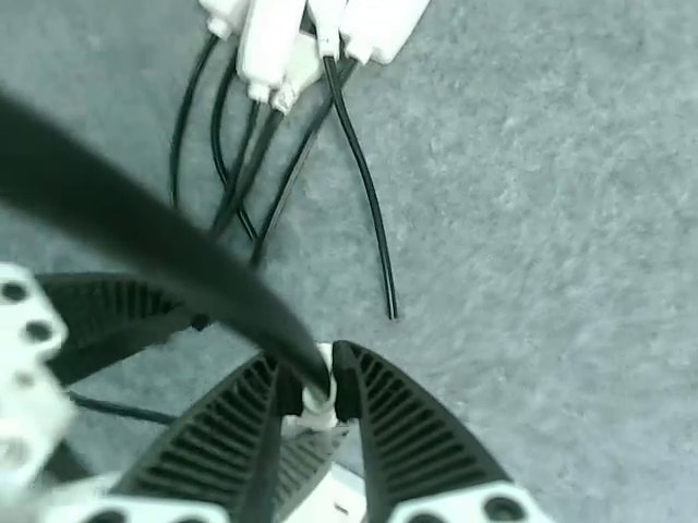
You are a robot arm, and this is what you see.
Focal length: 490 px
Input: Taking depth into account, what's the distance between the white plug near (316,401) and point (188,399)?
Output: around 14.0 cm
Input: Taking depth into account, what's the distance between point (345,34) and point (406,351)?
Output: around 14.9 cm
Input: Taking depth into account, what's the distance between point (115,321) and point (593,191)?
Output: around 19.5 cm
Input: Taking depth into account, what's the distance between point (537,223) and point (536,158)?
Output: around 3.0 cm
